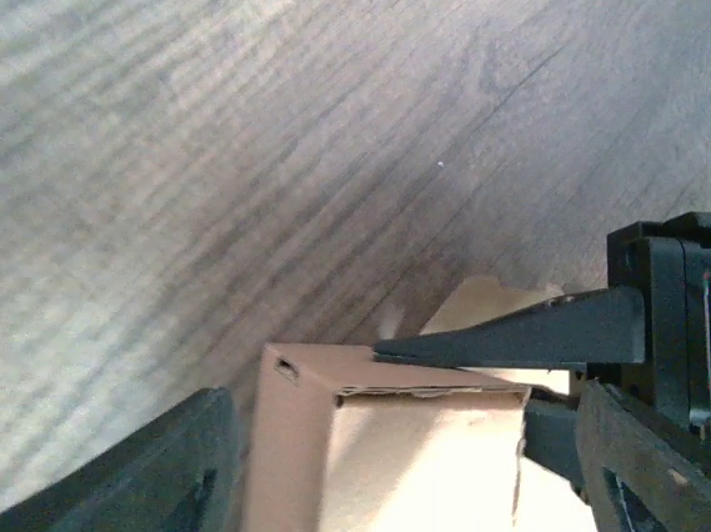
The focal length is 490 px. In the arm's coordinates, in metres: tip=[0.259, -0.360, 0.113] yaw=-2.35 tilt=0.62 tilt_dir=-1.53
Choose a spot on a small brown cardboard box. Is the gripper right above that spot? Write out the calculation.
Small brown cardboard box: pixel (367, 445)
Where the gripper would land: (350, 372)
Gap right in the picture ≈ 0.000 m
Gap up in the picture ≈ -0.014 m
Picture right, in the arm's axes = (cos(yaw), sin(yaw)) = (cos(-2.35), sin(-2.35)) = (-0.703, -0.711)
Picture up, in the arm's axes = (-sin(yaw), cos(yaw)) = (0.711, -0.703)
Move = gap right × picture right + gap up × picture up = 0.000 × (-0.703, -0.711) + (-0.014) × (0.711, -0.703) = (-0.010, 0.010) m
Goal = tip + move = (0.259, -0.360) + (-0.010, 0.010) = (0.249, -0.350) m
Length of the move = √((-0.010)² + 0.010²) = 0.014 m
Lined up (within 0.02 m)? 0.014 < 0.02, so yes
